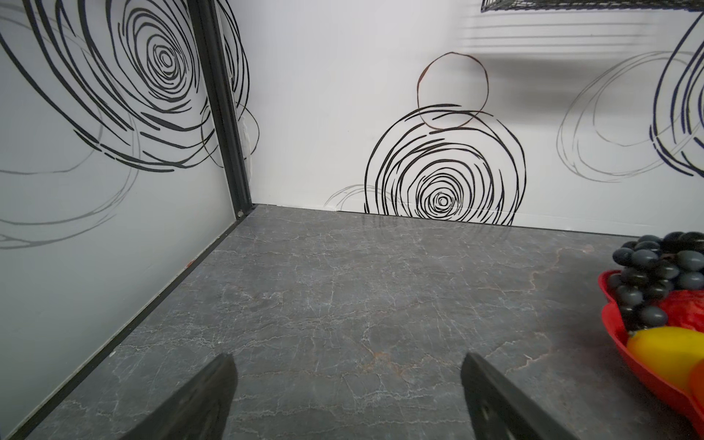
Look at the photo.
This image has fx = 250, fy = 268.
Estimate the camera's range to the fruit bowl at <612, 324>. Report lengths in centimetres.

22.6 centimeters

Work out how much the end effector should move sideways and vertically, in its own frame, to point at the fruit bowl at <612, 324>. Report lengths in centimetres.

Right by 24.4 centimeters / down by 9.1 centimeters

